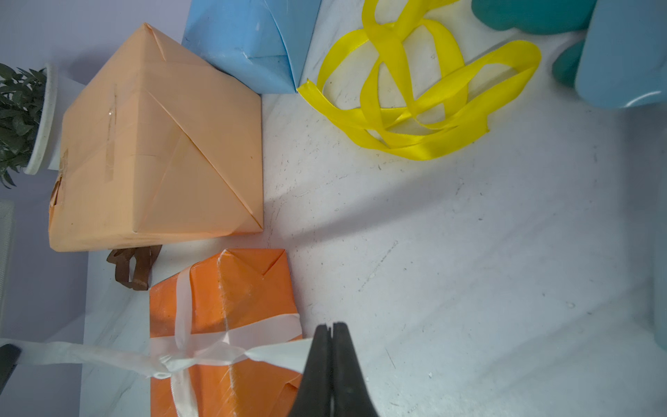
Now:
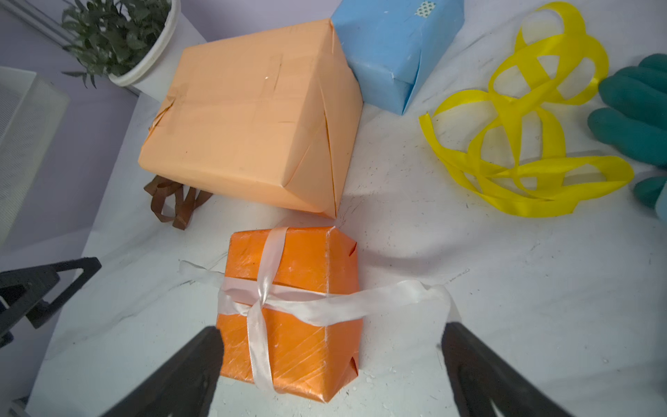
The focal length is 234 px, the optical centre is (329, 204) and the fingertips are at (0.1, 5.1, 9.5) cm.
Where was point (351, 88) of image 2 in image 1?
[223, 87]
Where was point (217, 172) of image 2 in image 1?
[93, 235]
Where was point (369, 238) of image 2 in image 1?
[297, 241]
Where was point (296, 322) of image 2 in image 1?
[215, 369]
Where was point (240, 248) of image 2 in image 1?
[156, 303]
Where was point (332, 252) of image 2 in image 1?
[227, 280]
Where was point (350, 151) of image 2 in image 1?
[258, 153]
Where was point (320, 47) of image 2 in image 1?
[142, 58]
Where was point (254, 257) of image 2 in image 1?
[168, 308]
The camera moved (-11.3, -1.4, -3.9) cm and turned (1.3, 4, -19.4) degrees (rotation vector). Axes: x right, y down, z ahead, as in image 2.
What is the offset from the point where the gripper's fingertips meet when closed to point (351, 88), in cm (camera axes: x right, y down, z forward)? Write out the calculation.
Match in image 1: (223, 87)
Lens distortion: small
With the camera's turn undone = (223, 87) rotated by (-1.3, -4, 19.4) degrees = (250, 59)
Parallax in x = 250 - 351 = -101 px
Pixels from centre = 250 - 329 = -79 px
Depth = (focal length * move right - pixels from centre * move ahead) / parallax = (234 * (-11.3) - (-79) * (-3.9)) / (-101) = (-2644.2 - 308.1) / (-101) = -2952.3 / (-101) = 29.2 cm
Right of the camera: about 2.8 cm
Down from the camera: about -13.5 cm
Offset = (right, down, depth) - fingertips = (2.8, -13.5, 29.2) - (0.1, 5.1, 9.5) = (2.7, -18.6, 19.7) cm
Is that point where the fingertips would close? no
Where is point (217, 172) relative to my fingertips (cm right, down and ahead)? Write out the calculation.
Match in image 1: (93, 235)
Lens distortion: small
With the camera's turn undone = (93, 235) rotated by (-1.3, -4, 19.4) degrees = (60, 154)
Parallax in x = 60 - 217 = -157 px
Pixels from centre = 60 - 329 = -269 px
Depth = (focal length * move right - pixels from centre * move ahead) / parallax = (234 * (-11.3) - (-269) * (-3.9)) / (-157) = (-2644.2 - 1049.1) / (-157) = -3693.3 / (-157) = 23.5 cm
Right of the camera: about -11.2 cm
Down from the camera: about -3.0 cm
Offset = (right, down, depth) - fingertips = (-11.2, -3.0, 23.5) - (0.1, 5.1, 9.5) = (-11.3, -8.1, 14.0) cm
Is that point where the fingertips would close? no
